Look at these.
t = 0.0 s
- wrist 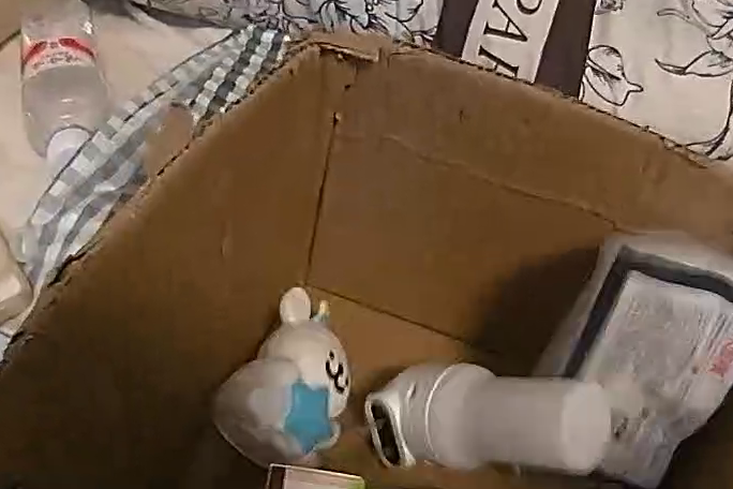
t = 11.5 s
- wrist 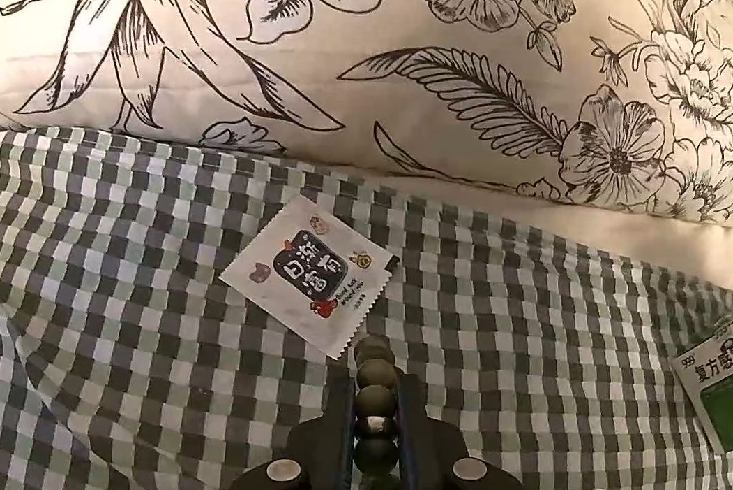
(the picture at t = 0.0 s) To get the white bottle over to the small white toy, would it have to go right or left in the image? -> right
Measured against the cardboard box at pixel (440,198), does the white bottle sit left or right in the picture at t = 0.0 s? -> left
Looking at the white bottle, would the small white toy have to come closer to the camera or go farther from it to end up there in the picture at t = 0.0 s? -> farther
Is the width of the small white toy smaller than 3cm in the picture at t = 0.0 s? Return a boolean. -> false
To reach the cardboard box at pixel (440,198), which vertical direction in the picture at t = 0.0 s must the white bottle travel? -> down
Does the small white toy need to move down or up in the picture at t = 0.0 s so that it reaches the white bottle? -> up
